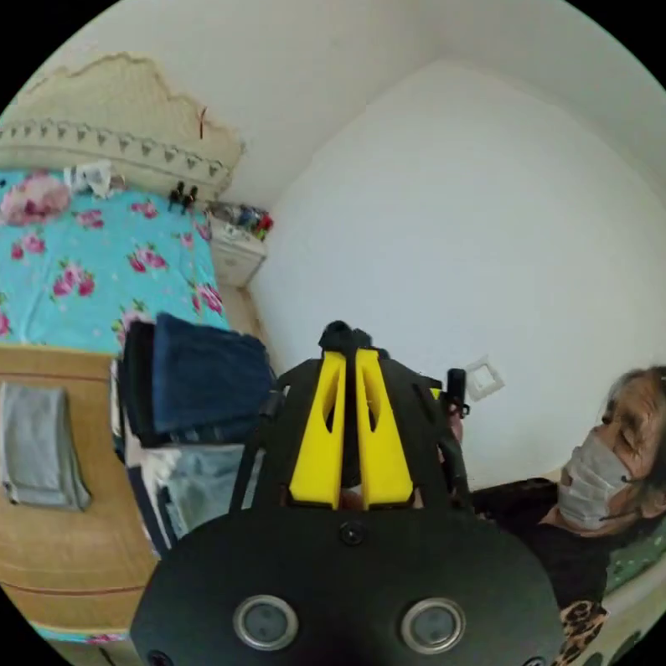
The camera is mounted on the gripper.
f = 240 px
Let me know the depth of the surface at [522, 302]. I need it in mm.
802

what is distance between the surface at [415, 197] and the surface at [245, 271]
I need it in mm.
1464

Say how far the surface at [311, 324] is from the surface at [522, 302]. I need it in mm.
1208

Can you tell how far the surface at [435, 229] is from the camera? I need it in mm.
1078

